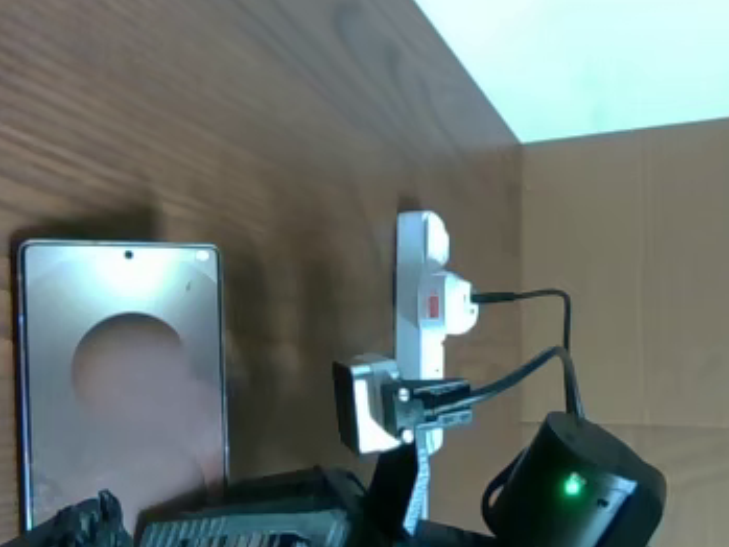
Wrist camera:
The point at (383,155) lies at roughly 568 mm from the camera.
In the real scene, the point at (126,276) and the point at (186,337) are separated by 44 mm, point to point.
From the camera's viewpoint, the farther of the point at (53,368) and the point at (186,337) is the point at (186,337).
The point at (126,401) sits 298 mm from the camera.
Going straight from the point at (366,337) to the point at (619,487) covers 273 mm.
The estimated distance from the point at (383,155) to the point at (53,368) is 355 mm.
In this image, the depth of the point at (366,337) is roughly 527 mm.
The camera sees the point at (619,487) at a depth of 281 mm.
